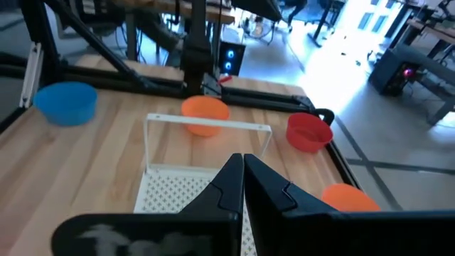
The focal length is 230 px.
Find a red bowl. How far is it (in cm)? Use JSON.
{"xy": [308, 131], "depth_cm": 63.9}
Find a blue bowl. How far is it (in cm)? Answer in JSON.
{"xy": [65, 99], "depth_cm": 53.3}
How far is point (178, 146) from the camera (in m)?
0.52
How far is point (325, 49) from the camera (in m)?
4.26
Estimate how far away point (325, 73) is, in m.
3.39
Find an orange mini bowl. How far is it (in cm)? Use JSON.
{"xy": [202, 107], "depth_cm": 59.4}
